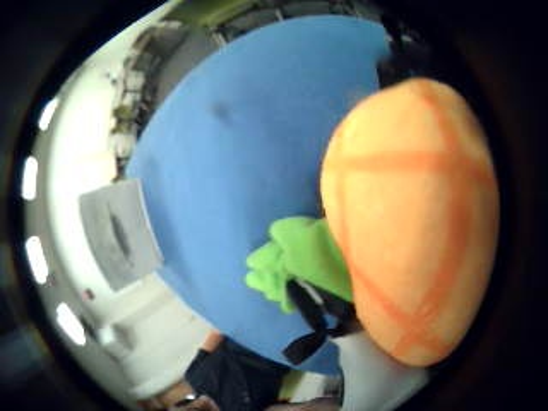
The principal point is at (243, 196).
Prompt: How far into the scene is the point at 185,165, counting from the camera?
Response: Around 12.7 cm.

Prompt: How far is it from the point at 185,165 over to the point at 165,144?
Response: Roughly 6.2 cm.

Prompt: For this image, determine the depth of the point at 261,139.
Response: Around 7.4 cm.

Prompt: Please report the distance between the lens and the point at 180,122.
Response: The camera is 12.1 cm from the point at 180,122.

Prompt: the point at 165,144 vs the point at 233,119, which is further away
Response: That would be the point at 165,144.

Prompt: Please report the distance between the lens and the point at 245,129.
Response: It's about 7.8 cm away.

